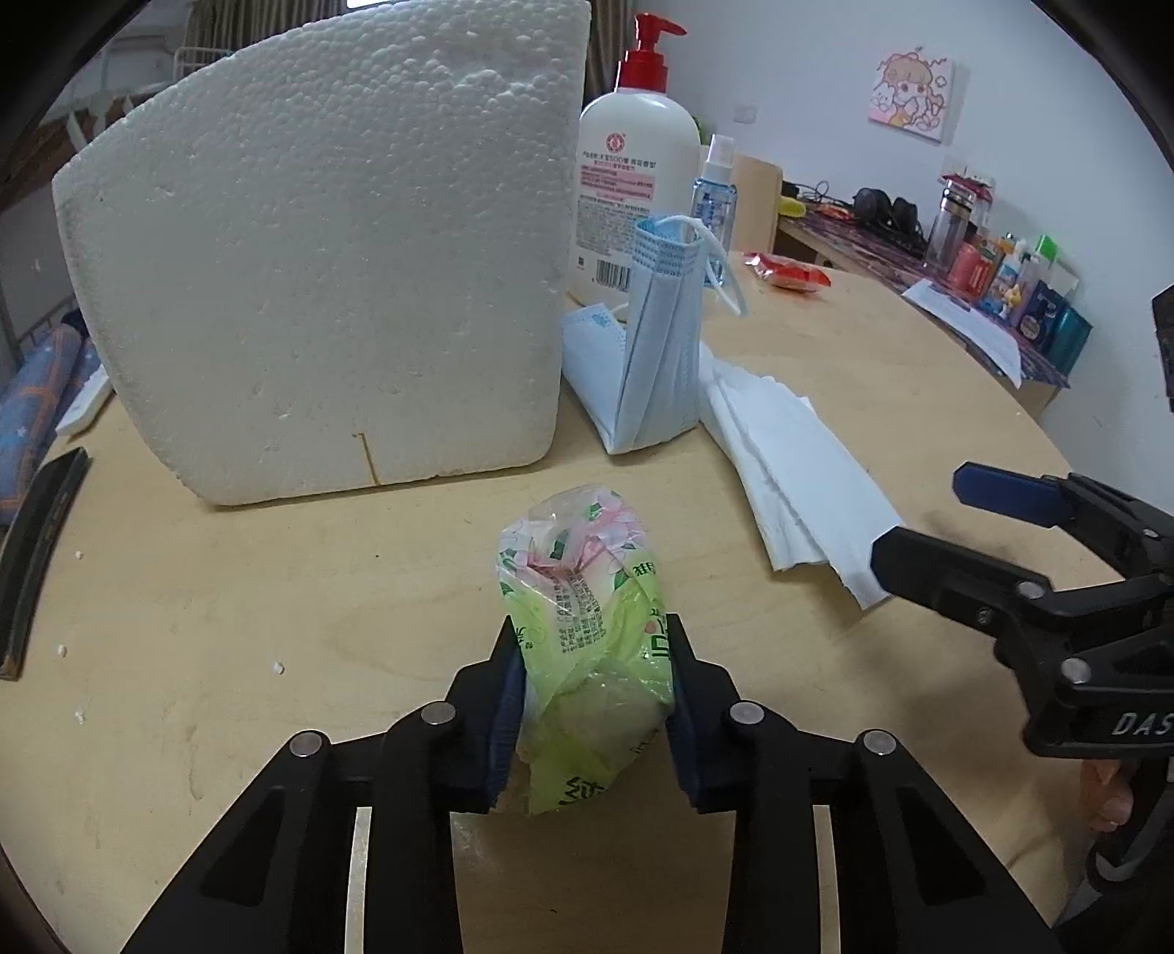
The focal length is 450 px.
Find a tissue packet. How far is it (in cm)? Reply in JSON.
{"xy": [584, 610], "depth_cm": 10.5}
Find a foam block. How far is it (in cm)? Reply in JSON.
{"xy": [323, 250], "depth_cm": 8.9}
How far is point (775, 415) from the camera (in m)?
0.17
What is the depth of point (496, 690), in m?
0.09
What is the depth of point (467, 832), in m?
0.09
